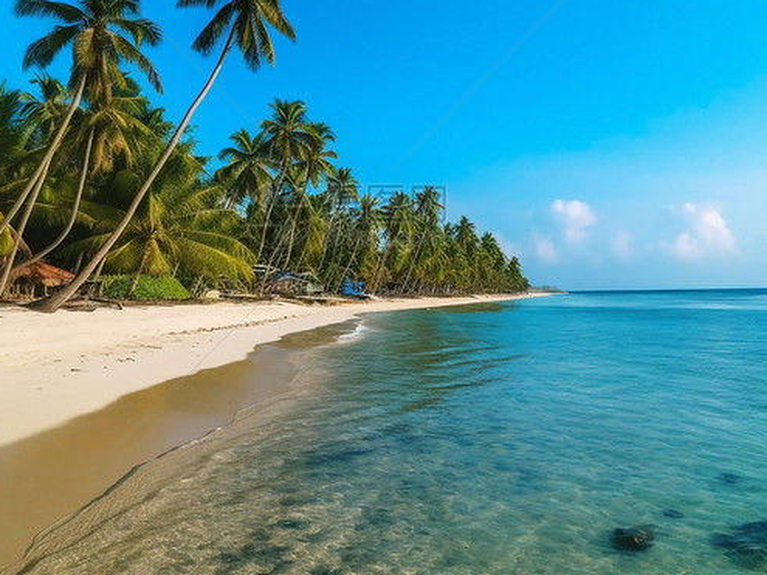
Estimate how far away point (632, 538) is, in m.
4.426
